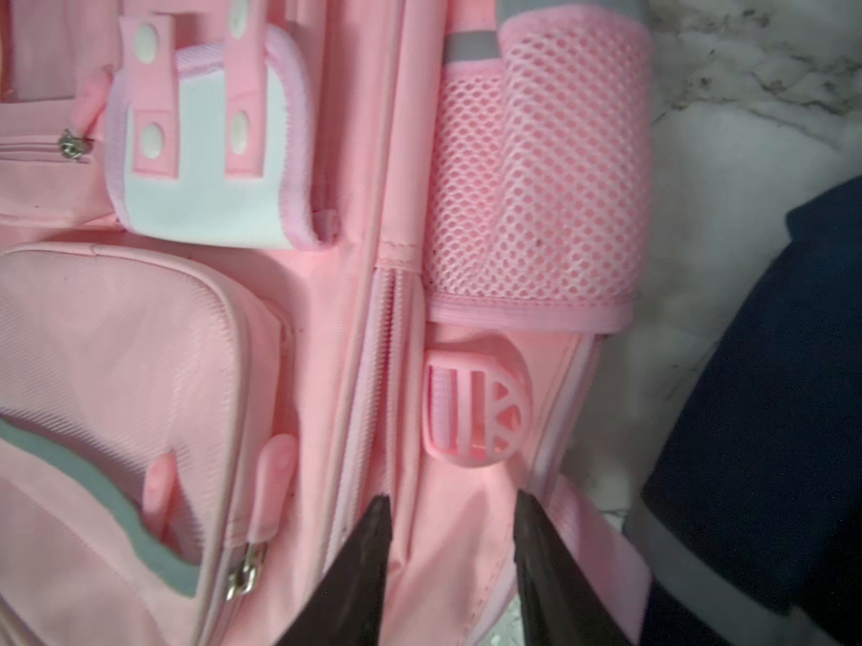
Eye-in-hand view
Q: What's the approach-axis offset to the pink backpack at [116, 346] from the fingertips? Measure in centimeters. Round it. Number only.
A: 6
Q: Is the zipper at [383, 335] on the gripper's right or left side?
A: left
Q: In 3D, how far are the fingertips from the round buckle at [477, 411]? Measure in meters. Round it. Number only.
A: 0.03
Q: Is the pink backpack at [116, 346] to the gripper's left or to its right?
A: left
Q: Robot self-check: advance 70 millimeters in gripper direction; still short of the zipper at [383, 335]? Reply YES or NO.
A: NO
